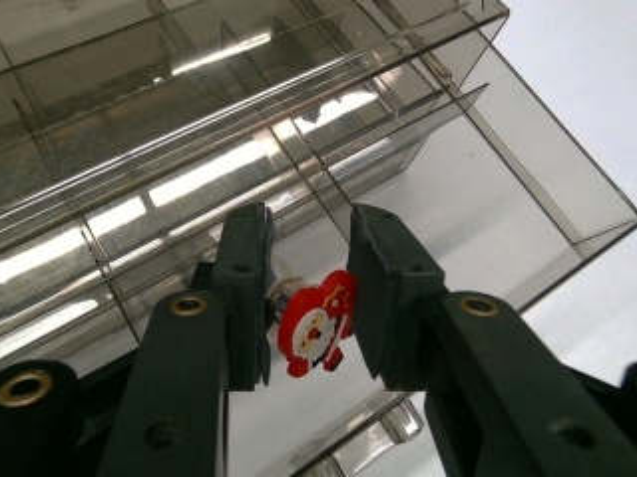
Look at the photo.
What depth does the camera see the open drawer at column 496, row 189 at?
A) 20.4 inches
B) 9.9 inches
B

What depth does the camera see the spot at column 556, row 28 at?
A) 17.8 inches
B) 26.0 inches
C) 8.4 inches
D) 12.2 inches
D

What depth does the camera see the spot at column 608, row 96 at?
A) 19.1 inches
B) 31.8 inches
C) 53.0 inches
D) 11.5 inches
D

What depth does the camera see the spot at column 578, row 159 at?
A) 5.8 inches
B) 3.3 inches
A

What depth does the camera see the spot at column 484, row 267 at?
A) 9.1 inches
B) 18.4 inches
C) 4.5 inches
A

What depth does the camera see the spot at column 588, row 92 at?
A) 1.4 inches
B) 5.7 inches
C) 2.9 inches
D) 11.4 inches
D

